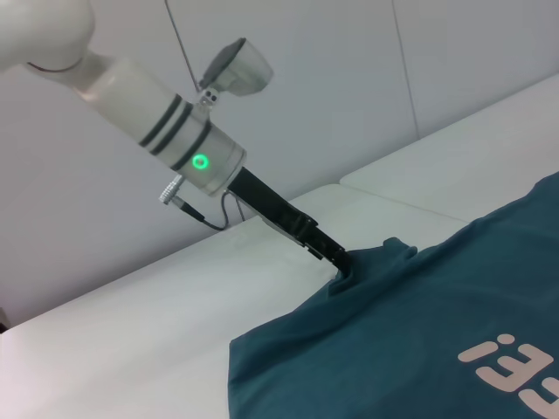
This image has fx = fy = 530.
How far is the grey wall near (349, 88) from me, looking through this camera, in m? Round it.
0.94 m or so.
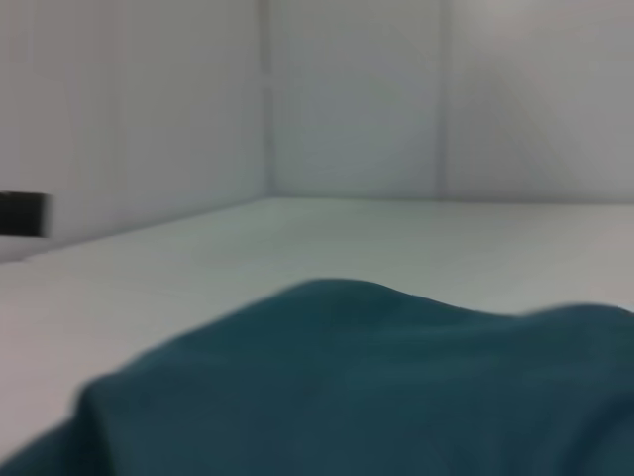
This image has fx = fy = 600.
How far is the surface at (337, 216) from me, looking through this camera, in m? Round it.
1.04 m or so.
